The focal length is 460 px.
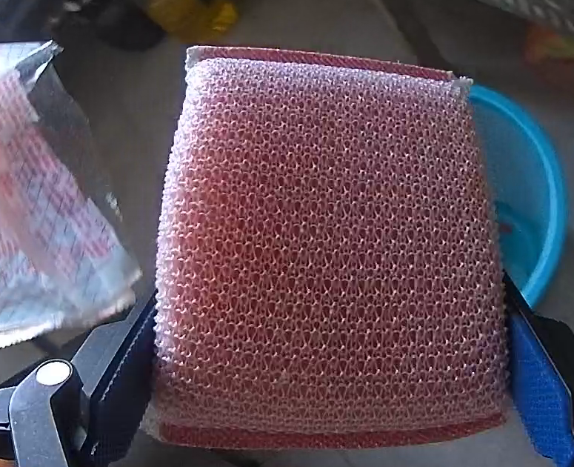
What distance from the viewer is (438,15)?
26.42 inches

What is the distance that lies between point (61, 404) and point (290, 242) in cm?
5.7

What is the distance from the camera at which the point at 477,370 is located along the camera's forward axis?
0.293 feet

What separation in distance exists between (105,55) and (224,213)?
156.3cm

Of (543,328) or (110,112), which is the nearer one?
(543,328)

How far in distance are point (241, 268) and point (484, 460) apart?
1.647 ft

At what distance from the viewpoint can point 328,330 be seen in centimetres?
9.1

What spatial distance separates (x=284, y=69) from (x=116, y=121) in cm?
119.8

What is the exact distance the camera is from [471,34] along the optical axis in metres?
0.624

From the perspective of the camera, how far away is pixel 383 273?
0.094 m

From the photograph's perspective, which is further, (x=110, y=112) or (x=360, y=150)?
(x=110, y=112)

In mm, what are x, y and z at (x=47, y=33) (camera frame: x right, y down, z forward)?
(-843, -641, 1303)

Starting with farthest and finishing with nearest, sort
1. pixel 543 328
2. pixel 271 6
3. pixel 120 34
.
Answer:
pixel 120 34
pixel 271 6
pixel 543 328

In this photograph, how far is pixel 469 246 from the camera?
0.320 ft

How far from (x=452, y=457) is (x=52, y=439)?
53.0 centimetres

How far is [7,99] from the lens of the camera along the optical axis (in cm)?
15.9

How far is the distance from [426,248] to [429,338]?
2.0 cm

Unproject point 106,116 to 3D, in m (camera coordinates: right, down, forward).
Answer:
(-0.534, -0.321, 1.229)

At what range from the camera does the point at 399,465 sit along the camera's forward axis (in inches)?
19.99

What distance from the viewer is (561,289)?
0.458 meters

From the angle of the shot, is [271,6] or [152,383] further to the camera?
[271,6]

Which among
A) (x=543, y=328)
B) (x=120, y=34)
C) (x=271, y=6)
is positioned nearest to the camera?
(x=543, y=328)

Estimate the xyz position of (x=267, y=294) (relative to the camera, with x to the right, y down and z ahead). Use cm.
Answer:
(-0.4, 1.3, 9.3)
